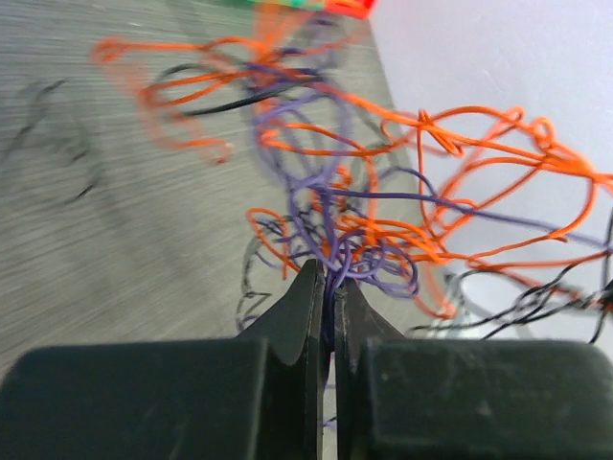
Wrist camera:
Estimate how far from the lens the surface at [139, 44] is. It's 25.4 cm away.
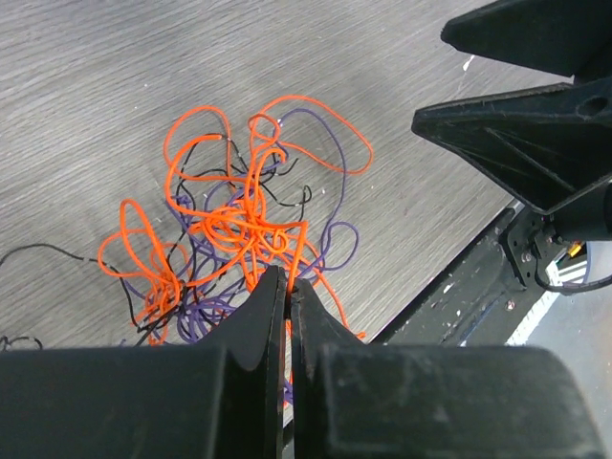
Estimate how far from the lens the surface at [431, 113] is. It's 20.2 cm away.
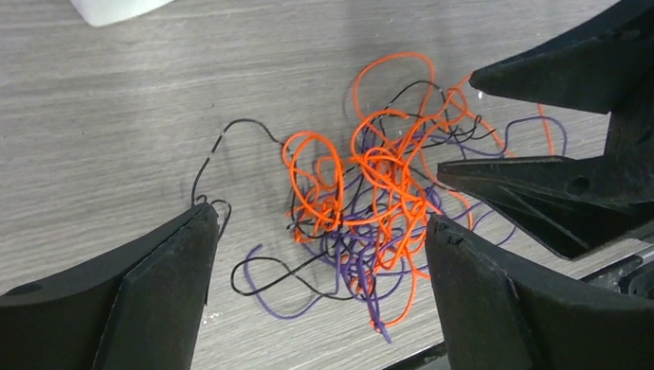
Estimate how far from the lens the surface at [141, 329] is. It's 8.9 cm away.
